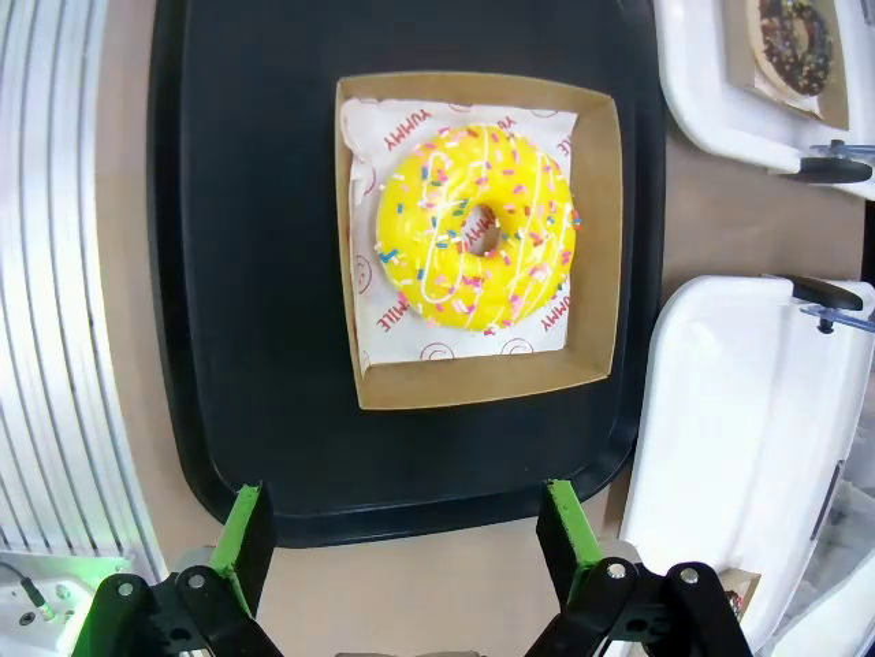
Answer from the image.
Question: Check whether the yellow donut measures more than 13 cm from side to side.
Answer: No

